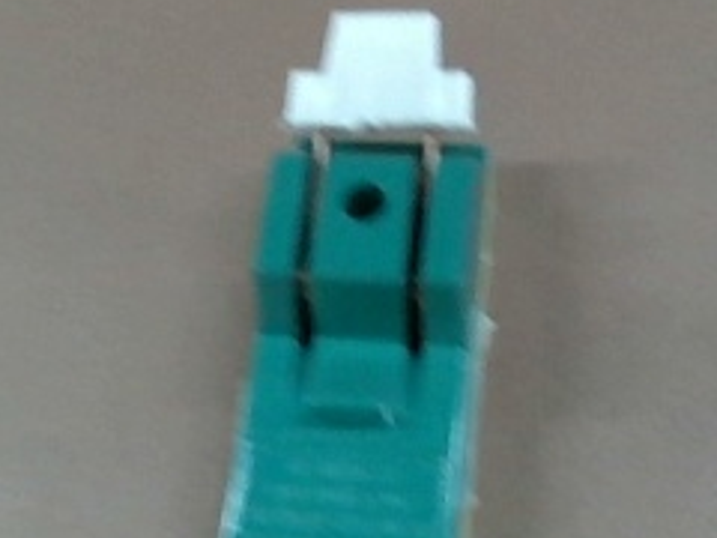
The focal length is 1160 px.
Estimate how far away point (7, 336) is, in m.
0.27
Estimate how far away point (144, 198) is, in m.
0.29
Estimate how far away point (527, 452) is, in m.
0.25
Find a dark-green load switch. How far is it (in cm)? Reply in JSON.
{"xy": [348, 497], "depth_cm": 21.4}
